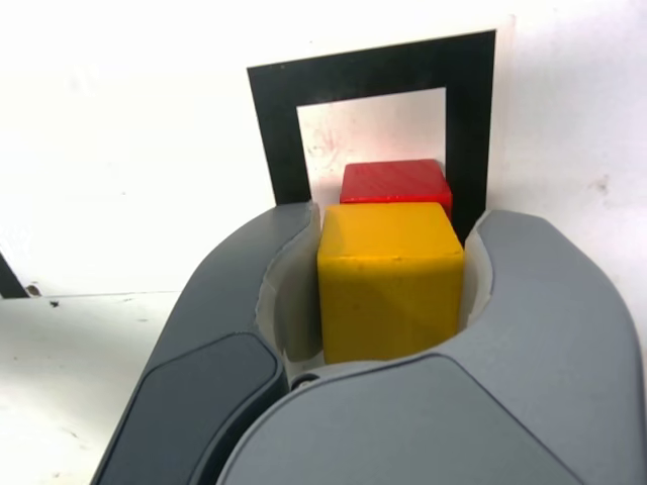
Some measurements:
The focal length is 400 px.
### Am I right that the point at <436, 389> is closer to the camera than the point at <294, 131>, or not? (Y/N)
Y

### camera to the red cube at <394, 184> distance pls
15.1 cm

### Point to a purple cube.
I don't see a purple cube.

